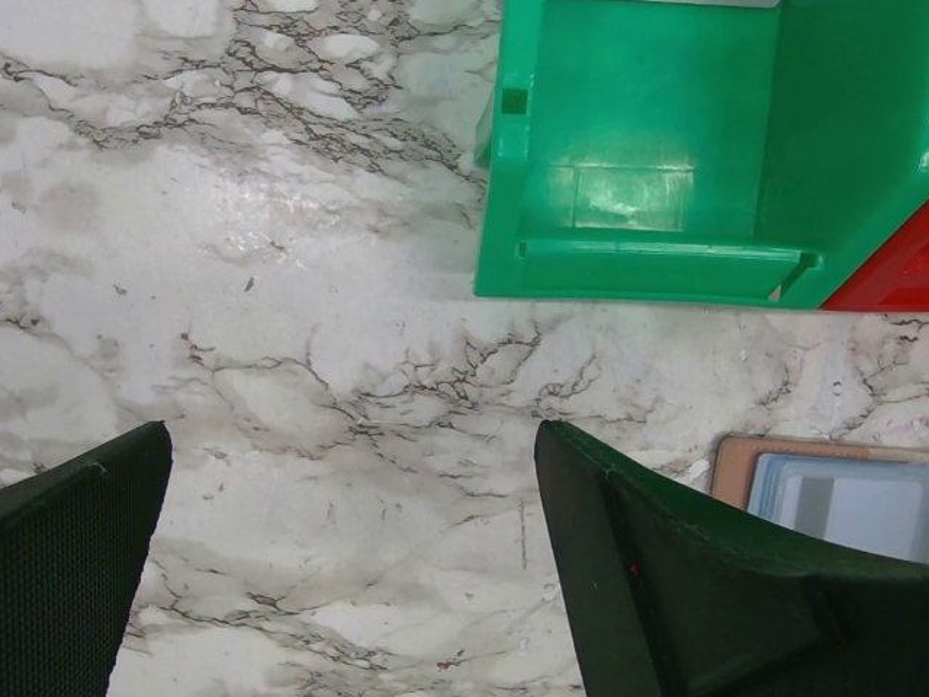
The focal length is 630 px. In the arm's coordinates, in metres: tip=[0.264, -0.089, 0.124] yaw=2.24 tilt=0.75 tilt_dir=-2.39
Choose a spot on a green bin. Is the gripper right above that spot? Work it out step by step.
Green bin: at (717, 141)
Spot straight below the gripper: (381, 365)
Offset right in the picture ≈ 0.129 m
Offset up in the picture ≈ 0.088 m
Picture right, in the arm's axes = (cos(yaw), sin(yaw)) = (cos(2.24), sin(2.24)) = (-0.620, 0.784)
Picture up, in the arm's axes = (-sin(yaw), cos(yaw)) = (-0.784, -0.620)
Move = offset right × picture right + offset up × picture up = 0.129 × (-0.620, 0.784) + 0.088 × (-0.784, -0.620) = (-0.149, 0.047) m
Target = tip + move = (0.264, -0.089) + (-0.149, 0.047) = (0.115, -0.042) m
Length of the move = √((-0.149)² + 0.047²) = 0.156 m
Lined up (within 0.02 m)? 0.156 ≥ 0.02, so no
